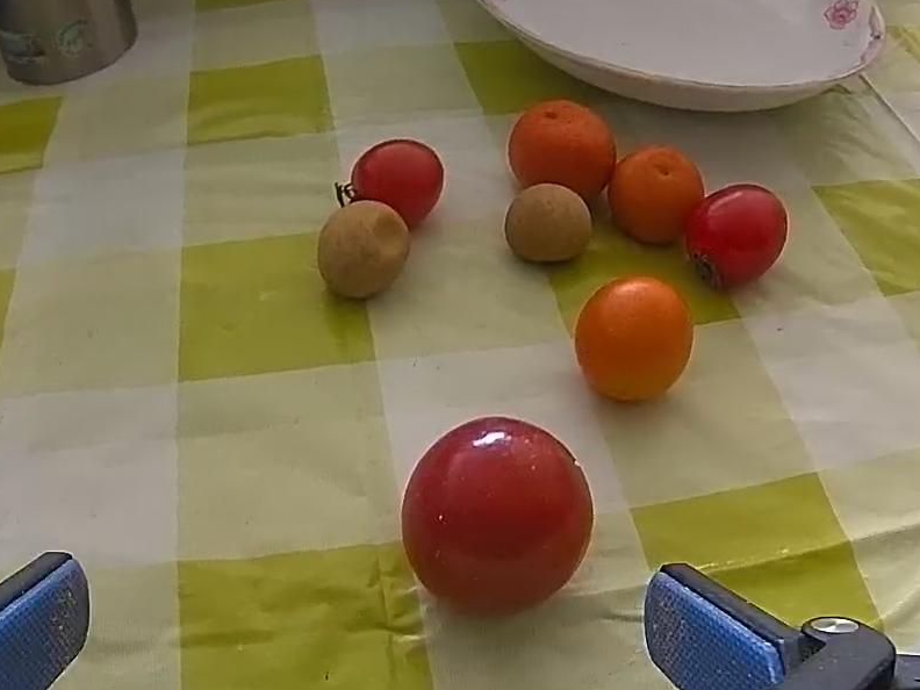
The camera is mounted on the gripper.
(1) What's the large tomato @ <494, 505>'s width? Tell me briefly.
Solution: The large tomato @ <494, 505>: about 0.040 m.
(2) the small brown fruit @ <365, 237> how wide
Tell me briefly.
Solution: roughly 0.026 m
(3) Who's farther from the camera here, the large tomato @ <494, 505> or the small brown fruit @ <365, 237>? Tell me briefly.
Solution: I'd go with the small brown fruit.
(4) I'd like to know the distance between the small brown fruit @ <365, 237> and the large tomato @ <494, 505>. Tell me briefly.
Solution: My estimate is 0.101 m.
